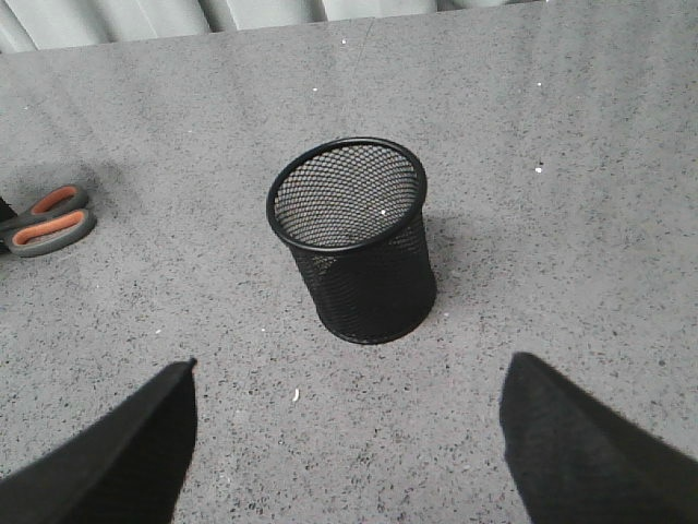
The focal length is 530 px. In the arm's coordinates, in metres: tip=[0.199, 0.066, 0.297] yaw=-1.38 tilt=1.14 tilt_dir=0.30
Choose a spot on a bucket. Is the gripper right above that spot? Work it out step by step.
Bucket: pixel (360, 274)
Spot straight below the gripper: below the picture
Gap right in the picture ~ -0.020 m
Gap up in the picture ~ 0.129 m
Picture right, in the arm's axes = (cos(yaw), sin(yaw)) = (cos(-1.38), sin(-1.38)) = (0.190, -0.982)
Picture up, in the arm's axes = (-sin(yaw), cos(yaw)) = (0.982, 0.190)
Move = gap right * picture right + gap up * picture up = -0.020 * (0.190, -0.982) + 0.129 * (0.982, 0.190) = (0.123, 0.044) m
Target = tip + move = (0.199, 0.066) + (0.123, 0.044) = (0.322, 0.110) m
Length of the move = sqrt(0.123**2 + 0.044**2) = 0.131 m
Lined up (within 0.02 m)? 0.131 >= 0.02, so no
